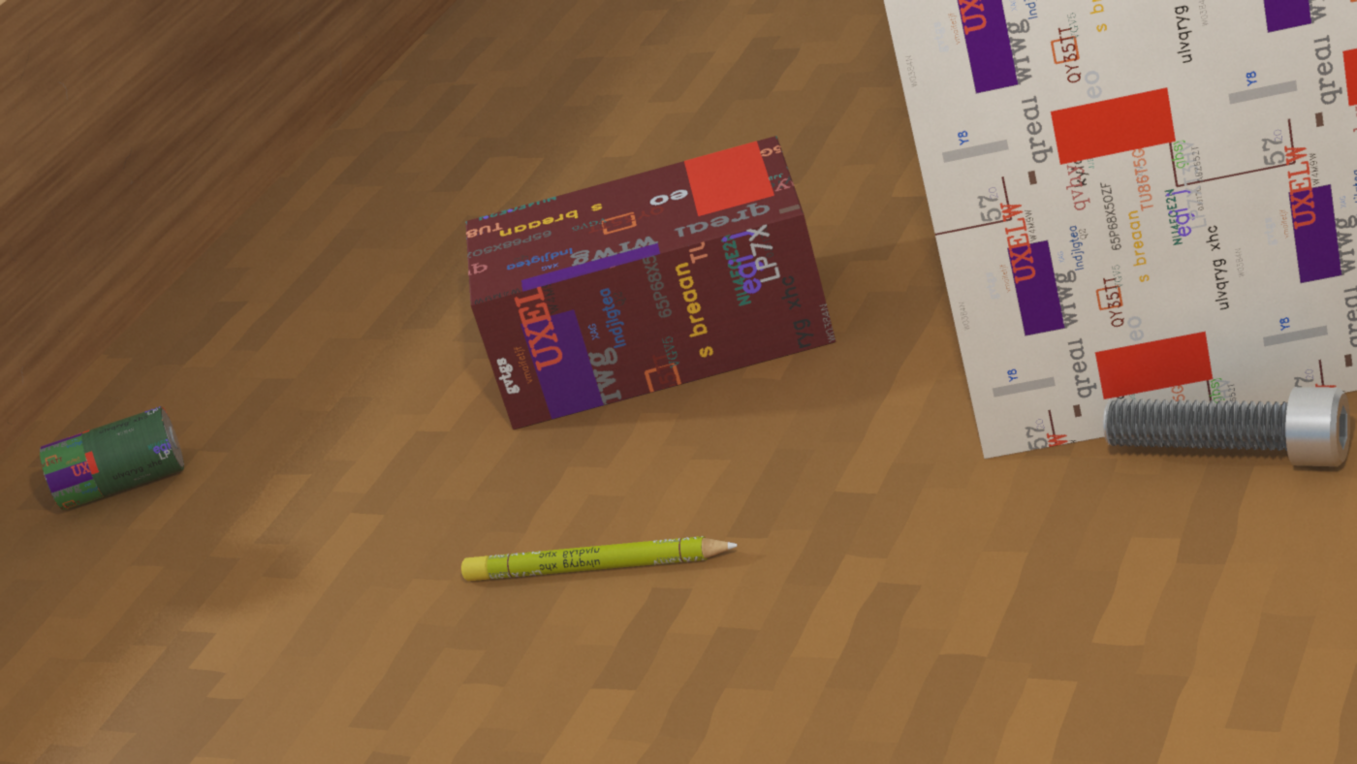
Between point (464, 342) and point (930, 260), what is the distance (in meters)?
0.238

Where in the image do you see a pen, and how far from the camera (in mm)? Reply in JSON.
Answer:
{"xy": [592, 557], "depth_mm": 990}

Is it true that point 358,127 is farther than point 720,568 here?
Yes

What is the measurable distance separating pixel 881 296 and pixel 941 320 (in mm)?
43

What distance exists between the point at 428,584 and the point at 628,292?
16.5 centimetres

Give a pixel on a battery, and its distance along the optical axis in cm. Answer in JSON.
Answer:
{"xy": [111, 458], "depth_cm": 113.3}

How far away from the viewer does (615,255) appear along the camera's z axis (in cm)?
107.9

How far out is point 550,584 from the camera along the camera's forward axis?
99.6 cm

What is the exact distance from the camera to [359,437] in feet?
3.741

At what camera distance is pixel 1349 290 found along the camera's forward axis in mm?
945

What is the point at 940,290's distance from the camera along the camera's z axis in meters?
1.121

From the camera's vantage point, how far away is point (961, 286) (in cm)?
95.1

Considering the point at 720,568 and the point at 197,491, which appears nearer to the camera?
the point at 720,568

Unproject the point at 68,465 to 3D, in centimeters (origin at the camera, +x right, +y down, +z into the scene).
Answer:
(-29.2, 4.0, 113.1)

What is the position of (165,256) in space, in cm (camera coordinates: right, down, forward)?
(-31.0, -7.6, 142.9)

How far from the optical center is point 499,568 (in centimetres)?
100.2

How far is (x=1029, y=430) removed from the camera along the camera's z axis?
3.233 ft

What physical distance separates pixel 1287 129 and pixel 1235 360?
104mm

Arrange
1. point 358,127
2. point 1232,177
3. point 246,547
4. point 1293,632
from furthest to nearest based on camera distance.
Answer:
point 358,127 → point 246,547 → point 1232,177 → point 1293,632
